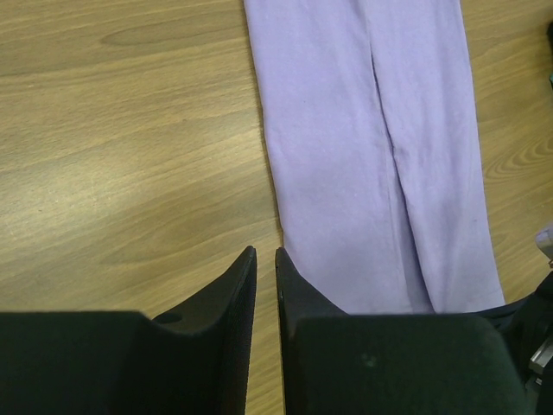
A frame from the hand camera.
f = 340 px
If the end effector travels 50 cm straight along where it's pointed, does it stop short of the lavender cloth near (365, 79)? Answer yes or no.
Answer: no
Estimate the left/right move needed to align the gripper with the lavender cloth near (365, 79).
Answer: 87 mm right
